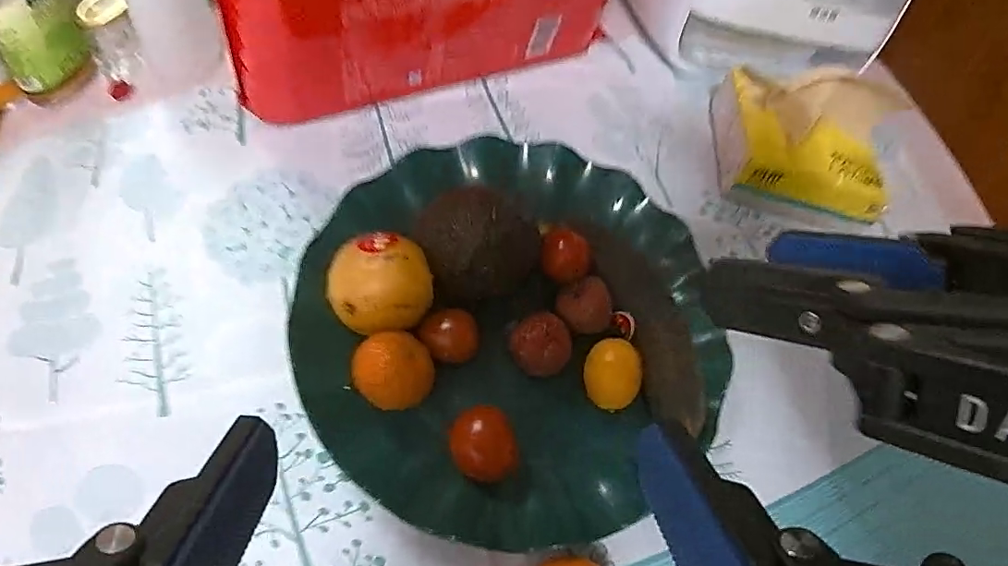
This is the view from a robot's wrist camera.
Suppose a gust pushed the yellow tissue pack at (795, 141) rightward in the camera's view. Would that bring it nearer to the red tomato at (482, 441) side to side? Format: JSON
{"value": "no"}
Does the yellow tissue pack fall inside the right half of the frame? Format: JSON
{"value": "yes"}
Which of the yellow tissue pack or the red tomato at (482, 441) would a wiper moving upward from the image's bottom border reach sooner? Format: JSON
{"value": "the red tomato"}
